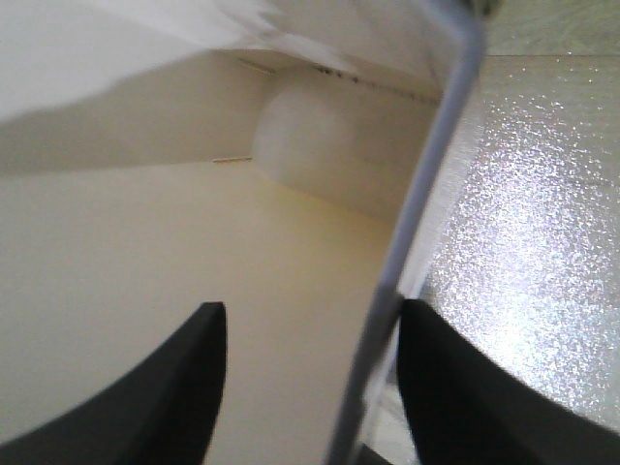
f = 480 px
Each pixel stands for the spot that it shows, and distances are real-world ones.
[request] Between the spot at column 372, row 373 and the spot at column 467, row 446, what's the distance?
[reply] 2.2 inches
[request] Depth estimate for the spot at column 467, row 446, please.
[reply] 3.1 inches
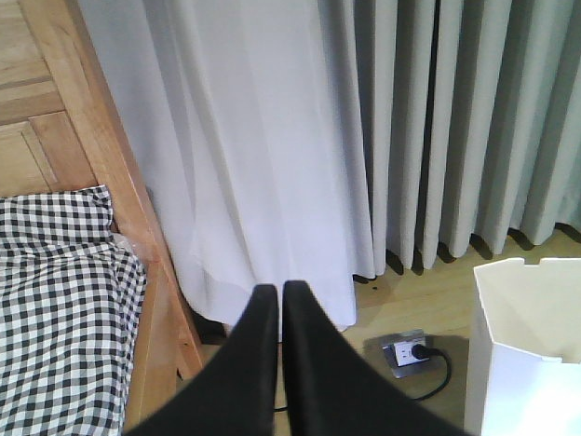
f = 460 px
[request] Between the spot at column 130, row 353 and the spot at column 254, row 158, what's the distance?
[reply] 17.2 inches
[request] Depth estimate for the spot at column 293, row 216, please.
[reply] 41.2 inches
